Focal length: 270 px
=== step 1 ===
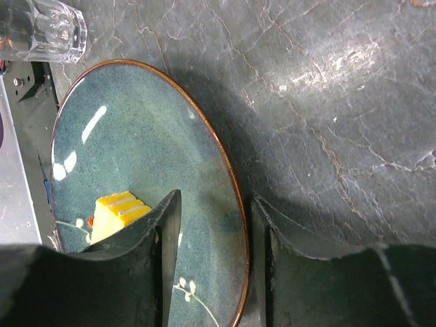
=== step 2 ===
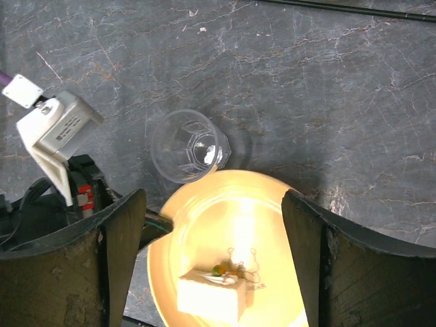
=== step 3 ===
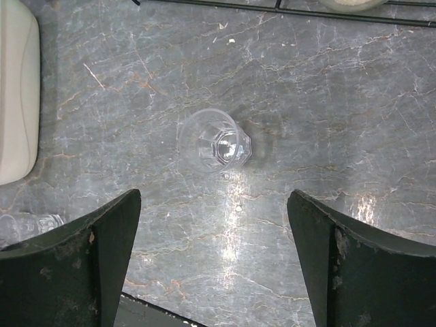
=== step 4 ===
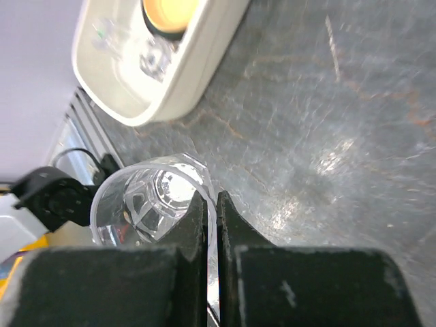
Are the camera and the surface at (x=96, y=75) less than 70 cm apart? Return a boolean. True
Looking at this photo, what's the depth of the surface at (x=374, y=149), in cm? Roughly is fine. I'd say 23 cm.
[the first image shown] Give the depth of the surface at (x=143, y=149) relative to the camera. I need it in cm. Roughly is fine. Its depth is about 19 cm.
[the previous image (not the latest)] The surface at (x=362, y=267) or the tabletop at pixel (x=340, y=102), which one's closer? The surface at (x=362, y=267) is nearer.
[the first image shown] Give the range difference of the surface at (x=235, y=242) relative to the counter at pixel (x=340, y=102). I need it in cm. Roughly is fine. It's 2 cm deeper.
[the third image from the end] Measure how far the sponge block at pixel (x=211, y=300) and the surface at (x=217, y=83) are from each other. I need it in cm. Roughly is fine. That's roughly 22 cm.
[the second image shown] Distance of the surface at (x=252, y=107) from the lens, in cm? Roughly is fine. 28 cm.
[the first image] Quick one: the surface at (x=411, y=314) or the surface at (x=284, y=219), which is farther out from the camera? The surface at (x=284, y=219) is further away.
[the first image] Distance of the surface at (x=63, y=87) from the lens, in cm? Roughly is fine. I'd say 27 cm.
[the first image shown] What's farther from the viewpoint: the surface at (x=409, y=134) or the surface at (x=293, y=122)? The surface at (x=293, y=122) is the more distant one.
